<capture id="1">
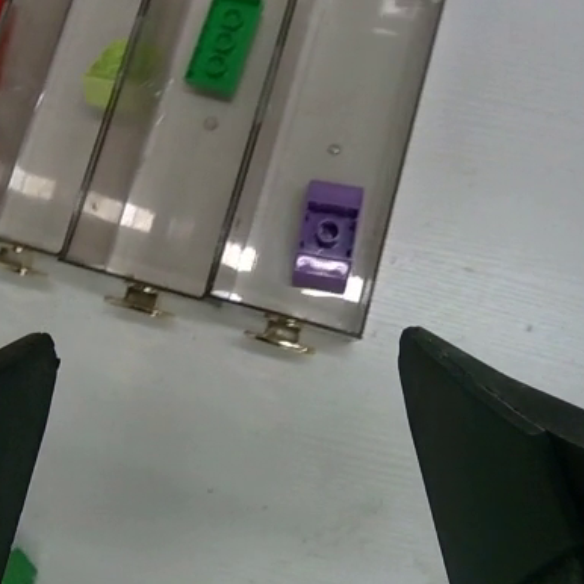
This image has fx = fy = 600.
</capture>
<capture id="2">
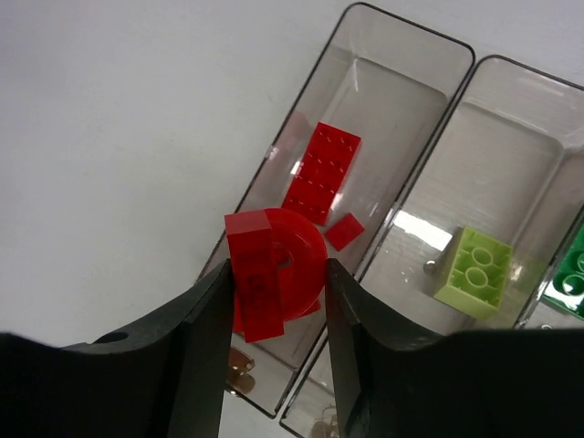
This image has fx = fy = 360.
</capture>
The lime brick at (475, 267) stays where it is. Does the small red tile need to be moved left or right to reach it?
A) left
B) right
B

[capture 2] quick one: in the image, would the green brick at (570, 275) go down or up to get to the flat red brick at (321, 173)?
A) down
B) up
B

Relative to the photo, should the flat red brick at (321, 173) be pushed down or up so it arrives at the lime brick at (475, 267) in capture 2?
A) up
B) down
B

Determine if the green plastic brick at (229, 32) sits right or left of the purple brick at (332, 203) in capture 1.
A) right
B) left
B

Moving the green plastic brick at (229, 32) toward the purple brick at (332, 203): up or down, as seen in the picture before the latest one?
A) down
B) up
A

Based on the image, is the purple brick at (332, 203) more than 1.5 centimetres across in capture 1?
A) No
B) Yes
B

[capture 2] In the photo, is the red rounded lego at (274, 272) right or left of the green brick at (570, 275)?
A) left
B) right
A

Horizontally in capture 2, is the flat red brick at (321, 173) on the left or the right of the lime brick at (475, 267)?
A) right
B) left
B

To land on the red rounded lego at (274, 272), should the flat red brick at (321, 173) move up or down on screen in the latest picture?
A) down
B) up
A

